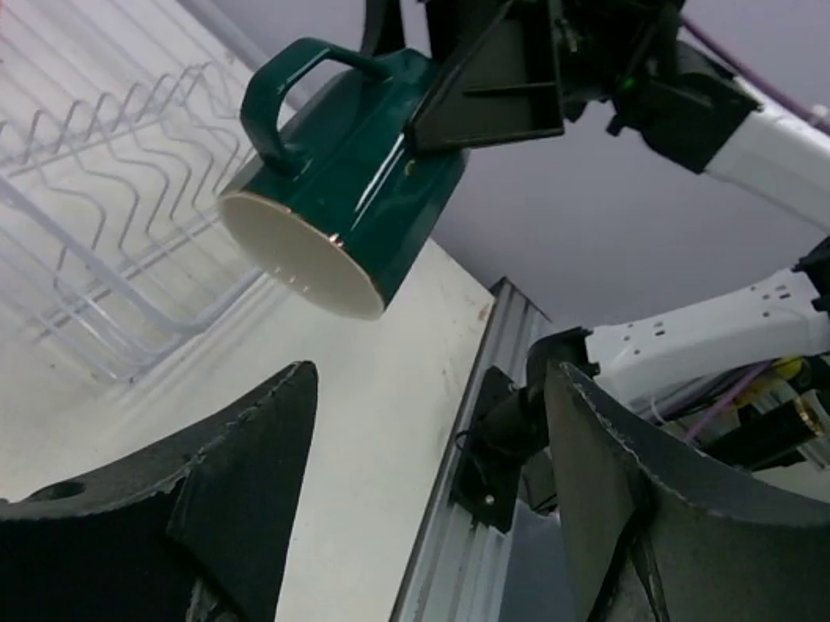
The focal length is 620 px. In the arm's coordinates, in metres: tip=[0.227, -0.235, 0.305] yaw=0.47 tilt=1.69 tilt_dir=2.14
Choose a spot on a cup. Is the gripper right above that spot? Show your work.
Cup: at (348, 178)
Where the gripper would land: below the image
Gap right in the image ≈ -0.024 m
Gap up in the image ≈ 0.122 m
Image right, in the arm's axes = (cos(yaw), sin(yaw)) = (cos(0.47), sin(0.47)) = (0.892, 0.453)
Image up, in the arm's axes = (-sin(yaw), cos(yaw)) = (-0.453, 0.892)
Move = gap right · image right + gap up · image up = -0.024 · (0.892, 0.453) + 0.122 · (-0.453, 0.892) = (-0.077, 0.098) m
New position = tip + move = (0.227, -0.235) + (-0.077, 0.098) = (0.150, -0.137) m
Distance to move = √((-0.077)² + 0.098²) = 0.125 m
Lined up (within 0.02 m)? 0.125 ≥ 0.02, so no
